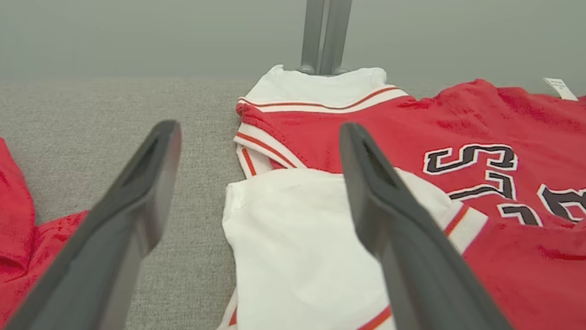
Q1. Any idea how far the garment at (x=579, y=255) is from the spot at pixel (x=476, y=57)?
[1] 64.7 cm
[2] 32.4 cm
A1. [1]

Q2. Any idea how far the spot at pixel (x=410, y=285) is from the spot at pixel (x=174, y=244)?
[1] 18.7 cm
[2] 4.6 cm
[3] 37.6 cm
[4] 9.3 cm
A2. [1]

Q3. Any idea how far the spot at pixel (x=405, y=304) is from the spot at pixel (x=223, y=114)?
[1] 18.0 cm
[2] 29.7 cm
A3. [2]

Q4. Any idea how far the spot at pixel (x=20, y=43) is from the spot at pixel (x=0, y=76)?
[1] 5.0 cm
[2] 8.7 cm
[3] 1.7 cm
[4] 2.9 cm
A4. [2]

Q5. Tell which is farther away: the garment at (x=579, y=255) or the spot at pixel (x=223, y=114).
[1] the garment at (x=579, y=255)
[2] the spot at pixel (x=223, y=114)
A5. [2]

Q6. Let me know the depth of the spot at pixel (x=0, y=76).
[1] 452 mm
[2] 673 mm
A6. [2]

